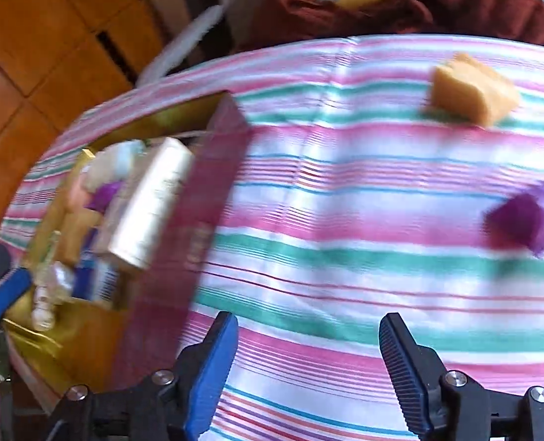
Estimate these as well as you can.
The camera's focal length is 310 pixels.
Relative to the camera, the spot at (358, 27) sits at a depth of 0.49 metres.
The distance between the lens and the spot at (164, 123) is 0.30 metres.
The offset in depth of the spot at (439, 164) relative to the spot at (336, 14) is -0.30 metres.
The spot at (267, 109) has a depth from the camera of 0.29 metres.
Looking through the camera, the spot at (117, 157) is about 0.29 metres away.
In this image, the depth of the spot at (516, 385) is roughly 0.10 metres.
